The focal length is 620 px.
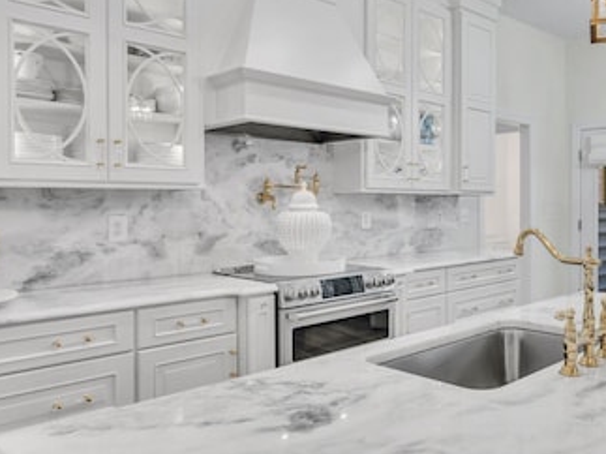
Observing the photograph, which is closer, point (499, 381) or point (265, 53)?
point (499, 381)

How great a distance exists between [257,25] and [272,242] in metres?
1.21

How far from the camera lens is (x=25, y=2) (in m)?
2.53

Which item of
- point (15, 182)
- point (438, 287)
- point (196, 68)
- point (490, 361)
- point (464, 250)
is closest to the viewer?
point (490, 361)

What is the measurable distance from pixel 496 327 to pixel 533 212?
4037mm

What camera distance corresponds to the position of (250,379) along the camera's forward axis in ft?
4.60

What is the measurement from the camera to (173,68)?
293cm

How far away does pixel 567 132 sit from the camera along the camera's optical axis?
19.1 ft

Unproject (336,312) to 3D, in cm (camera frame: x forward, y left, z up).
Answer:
(303, -18, -41)

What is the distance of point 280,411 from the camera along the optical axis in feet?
3.90

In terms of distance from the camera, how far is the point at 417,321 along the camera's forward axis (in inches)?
141

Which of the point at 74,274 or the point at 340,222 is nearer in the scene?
the point at 74,274

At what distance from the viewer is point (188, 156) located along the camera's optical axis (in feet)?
9.74

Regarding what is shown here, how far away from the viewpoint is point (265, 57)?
9.76 feet

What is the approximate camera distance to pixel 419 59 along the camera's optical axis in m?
3.98

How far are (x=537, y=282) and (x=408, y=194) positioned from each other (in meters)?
2.07

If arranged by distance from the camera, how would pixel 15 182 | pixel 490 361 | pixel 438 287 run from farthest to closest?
pixel 438 287 → pixel 15 182 → pixel 490 361

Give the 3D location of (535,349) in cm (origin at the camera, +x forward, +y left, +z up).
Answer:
(177, -70, -37)

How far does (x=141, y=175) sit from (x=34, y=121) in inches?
17.6

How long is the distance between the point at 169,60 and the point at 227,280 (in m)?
1.04

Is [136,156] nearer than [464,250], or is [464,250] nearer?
[136,156]

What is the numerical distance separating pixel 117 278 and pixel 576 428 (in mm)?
2464

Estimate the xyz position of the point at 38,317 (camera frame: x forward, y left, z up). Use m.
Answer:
(2.31, 0.88, -0.31)
